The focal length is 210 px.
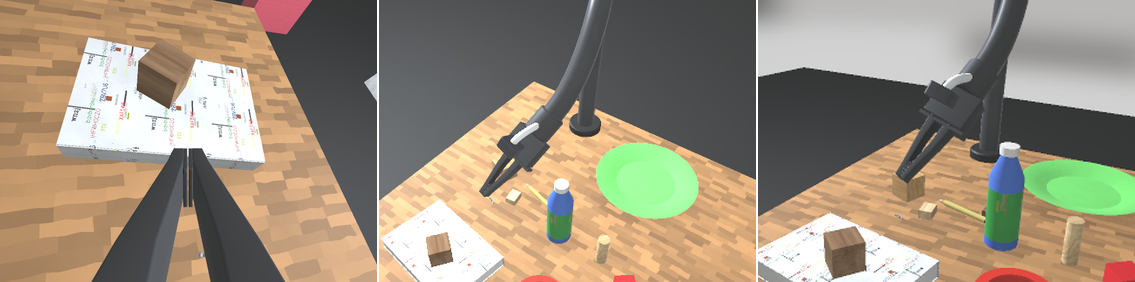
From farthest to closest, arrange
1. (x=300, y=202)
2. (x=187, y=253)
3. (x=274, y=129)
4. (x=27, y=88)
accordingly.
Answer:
1. (x=274, y=129)
2. (x=300, y=202)
3. (x=27, y=88)
4. (x=187, y=253)

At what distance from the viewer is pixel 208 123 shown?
0.806ft

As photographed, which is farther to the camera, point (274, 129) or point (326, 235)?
point (274, 129)

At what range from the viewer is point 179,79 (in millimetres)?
206

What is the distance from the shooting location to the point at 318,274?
8.95 inches

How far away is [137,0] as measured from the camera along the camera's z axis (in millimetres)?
363

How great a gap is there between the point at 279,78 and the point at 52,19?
0.37 meters

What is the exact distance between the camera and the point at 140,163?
9.15 inches

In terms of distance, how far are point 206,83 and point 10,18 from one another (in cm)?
27.5

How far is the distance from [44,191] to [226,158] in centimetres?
18.4

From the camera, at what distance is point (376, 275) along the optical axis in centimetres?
24.5

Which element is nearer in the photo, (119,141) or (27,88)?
(119,141)

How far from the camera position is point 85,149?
20.0 cm

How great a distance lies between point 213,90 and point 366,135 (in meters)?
2.19

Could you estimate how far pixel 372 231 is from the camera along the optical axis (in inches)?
54.65

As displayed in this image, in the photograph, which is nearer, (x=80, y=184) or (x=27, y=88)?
(x=80, y=184)

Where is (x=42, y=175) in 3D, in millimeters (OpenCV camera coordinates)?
(-142, 34, 201)

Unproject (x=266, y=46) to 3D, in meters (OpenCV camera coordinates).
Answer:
(0.153, -0.184, 0.403)

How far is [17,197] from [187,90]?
20.5 cm

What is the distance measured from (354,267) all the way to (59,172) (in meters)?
0.35

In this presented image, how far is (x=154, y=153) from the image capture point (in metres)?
0.21

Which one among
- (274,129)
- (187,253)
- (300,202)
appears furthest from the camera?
(274,129)

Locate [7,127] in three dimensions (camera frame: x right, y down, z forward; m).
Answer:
(-0.186, -0.014, 0.213)
